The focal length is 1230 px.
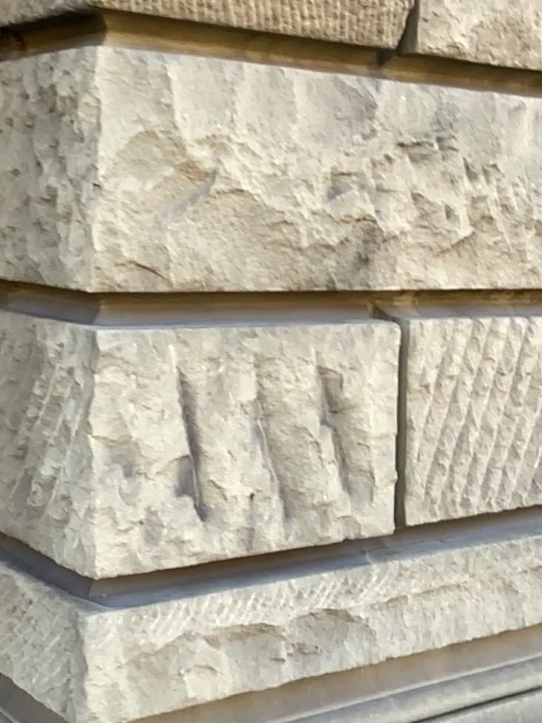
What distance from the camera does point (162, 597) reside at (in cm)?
235

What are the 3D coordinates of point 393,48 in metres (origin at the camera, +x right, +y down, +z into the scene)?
(0.26, -0.66, 2.56)

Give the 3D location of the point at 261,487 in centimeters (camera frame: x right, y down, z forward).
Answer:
(-2, 24, 242)

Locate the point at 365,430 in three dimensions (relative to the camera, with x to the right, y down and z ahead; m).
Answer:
(0.20, 0.14, 2.60)

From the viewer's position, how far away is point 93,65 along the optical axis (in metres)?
2.17

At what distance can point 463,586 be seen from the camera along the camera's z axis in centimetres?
279

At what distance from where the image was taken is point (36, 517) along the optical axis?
2.34 metres

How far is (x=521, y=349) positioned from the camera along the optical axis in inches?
114

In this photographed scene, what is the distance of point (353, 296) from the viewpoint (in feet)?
8.32

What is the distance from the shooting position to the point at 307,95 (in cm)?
238

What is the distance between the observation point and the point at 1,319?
242 cm

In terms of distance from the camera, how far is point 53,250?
7.42ft

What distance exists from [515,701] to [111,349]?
1.42 m
